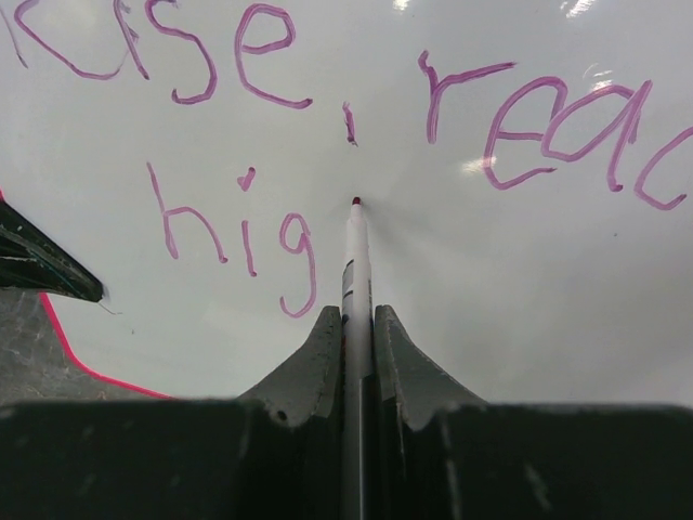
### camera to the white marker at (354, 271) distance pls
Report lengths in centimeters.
Roughly 15.5 cm.

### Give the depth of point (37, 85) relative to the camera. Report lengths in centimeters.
Roughly 19.6 cm.

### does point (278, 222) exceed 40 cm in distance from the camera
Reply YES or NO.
NO.

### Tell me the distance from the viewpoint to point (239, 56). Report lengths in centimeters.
Looks like 16.5 cm.

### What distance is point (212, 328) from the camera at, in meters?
Roughly 0.267 m from the viewpoint.

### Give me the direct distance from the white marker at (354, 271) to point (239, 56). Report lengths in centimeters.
Roughly 8.6 cm.

